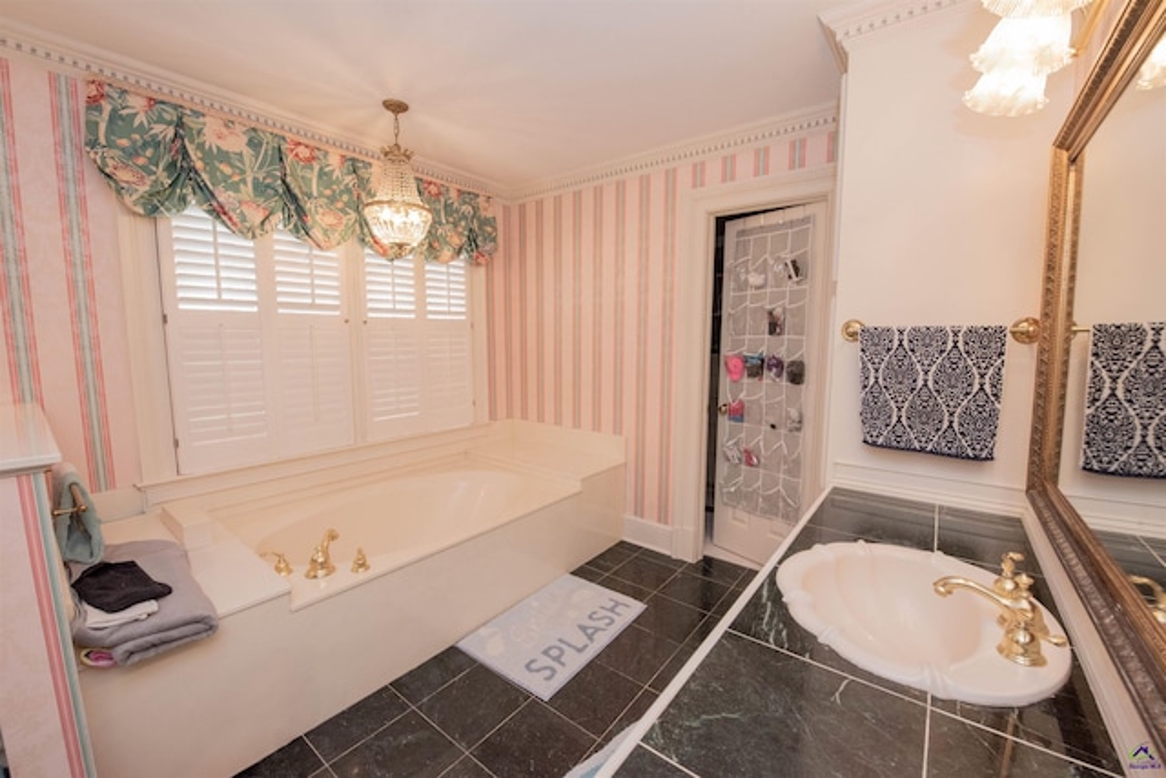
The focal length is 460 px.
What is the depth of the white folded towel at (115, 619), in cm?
126.7
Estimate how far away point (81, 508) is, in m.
1.35
